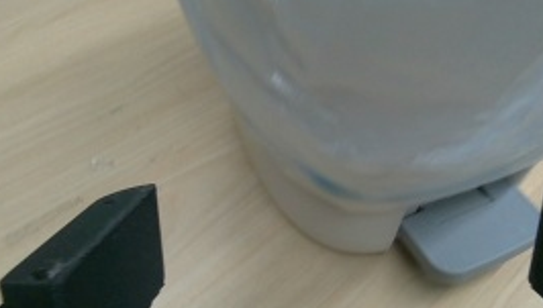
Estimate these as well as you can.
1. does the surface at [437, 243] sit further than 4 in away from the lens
Yes.
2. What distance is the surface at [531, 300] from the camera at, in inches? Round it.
Around 8 in.
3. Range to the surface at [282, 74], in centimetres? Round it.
Around 14 cm.
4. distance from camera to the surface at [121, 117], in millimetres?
Around 320 mm.
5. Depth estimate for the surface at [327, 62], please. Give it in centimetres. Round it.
Around 12 cm.
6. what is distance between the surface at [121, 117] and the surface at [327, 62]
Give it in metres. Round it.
Around 0.23 m.
